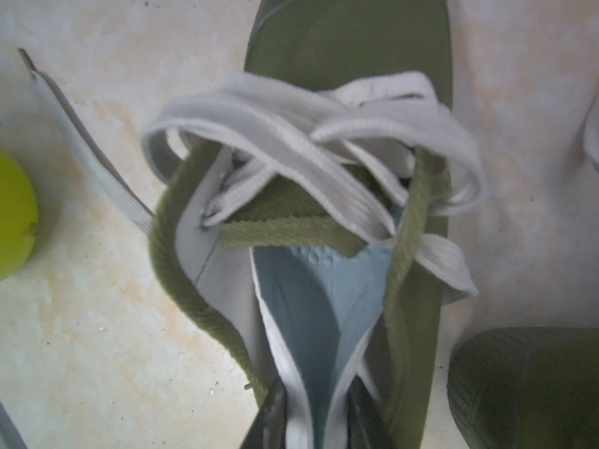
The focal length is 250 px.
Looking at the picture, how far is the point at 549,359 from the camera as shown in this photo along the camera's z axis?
9.5 centimetres

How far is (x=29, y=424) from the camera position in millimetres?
206

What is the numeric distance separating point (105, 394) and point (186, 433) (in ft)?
0.221

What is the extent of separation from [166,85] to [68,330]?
17.9cm

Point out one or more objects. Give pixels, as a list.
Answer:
- loose laces (294, 128)
- tongue (285, 230)
- insole (314, 288)
- shoe (348, 43)

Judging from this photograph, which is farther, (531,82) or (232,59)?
(232,59)

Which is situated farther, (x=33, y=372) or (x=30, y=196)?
(x=33, y=372)

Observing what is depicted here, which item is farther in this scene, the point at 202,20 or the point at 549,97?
the point at 202,20

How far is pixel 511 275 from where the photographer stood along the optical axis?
0.133 meters

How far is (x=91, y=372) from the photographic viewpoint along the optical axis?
0.632 ft

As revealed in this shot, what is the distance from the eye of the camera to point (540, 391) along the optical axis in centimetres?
8.8

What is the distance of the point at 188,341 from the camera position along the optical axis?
176 mm

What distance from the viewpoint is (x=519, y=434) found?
87 mm

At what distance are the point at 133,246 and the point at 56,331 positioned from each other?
0.090m

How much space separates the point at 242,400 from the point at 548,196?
0.219m

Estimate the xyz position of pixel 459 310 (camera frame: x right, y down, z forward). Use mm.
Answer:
(94, 47, 139)

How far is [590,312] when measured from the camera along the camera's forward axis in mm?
125

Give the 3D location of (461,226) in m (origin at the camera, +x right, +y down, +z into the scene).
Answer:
(0.094, 0.001, 0.138)
